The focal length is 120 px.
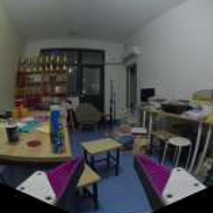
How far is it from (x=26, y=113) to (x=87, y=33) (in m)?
3.262

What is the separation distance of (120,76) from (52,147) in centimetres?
414.8

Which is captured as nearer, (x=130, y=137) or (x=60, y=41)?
(x=130, y=137)

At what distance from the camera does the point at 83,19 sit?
96.74 inches

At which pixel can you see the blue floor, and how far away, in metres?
[118,190], 1.051 metres

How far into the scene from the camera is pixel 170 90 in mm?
2165

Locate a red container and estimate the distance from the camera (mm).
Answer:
[33,143], 540 mm

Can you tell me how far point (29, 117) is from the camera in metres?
1.133

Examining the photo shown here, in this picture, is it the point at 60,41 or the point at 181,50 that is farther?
the point at 60,41

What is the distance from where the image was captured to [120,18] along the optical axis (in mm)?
2438

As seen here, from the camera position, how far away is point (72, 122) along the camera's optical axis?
11.382 ft

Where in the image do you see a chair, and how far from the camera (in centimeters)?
[88, 113], 332.2 centimeters

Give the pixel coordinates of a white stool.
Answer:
[178, 147]

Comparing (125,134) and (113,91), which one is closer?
(125,134)

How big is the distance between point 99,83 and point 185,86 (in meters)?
2.926

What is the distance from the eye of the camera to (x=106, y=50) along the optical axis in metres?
4.057

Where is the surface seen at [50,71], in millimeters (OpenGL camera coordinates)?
(-1731, 1104, -3284)

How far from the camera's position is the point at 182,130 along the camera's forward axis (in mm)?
1565

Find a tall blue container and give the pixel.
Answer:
(56, 125)

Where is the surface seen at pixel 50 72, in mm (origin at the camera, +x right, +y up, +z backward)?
(-1753, 1075, -3335)

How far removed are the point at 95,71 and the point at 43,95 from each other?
76.40 inches

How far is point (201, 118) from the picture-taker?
3.614 ft

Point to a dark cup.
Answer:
[12, 133]
